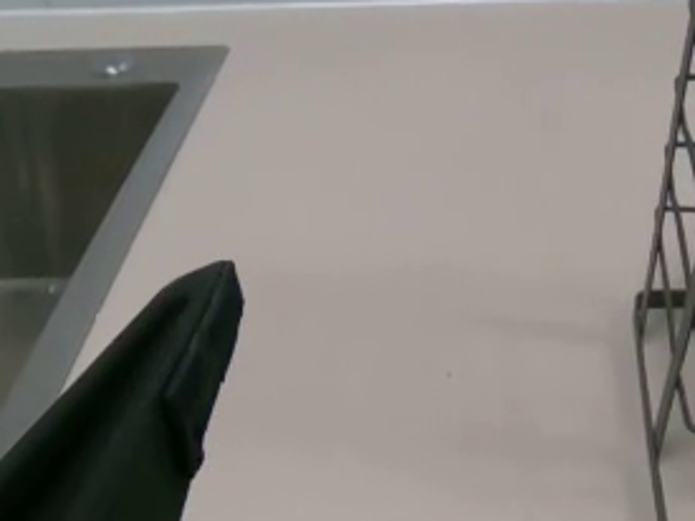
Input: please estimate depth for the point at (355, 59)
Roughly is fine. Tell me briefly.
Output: It's roughly 66 cm from the lens.
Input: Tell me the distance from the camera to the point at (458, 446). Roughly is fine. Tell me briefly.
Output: Maybe 35 cm.
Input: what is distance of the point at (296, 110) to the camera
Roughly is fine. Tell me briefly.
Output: That's 60 cm.
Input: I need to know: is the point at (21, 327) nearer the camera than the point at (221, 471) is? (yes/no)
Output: no
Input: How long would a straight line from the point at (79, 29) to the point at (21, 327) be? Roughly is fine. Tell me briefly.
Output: ~25 cm
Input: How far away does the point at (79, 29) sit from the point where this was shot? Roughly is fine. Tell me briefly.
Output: Its depth is about 75 cm.
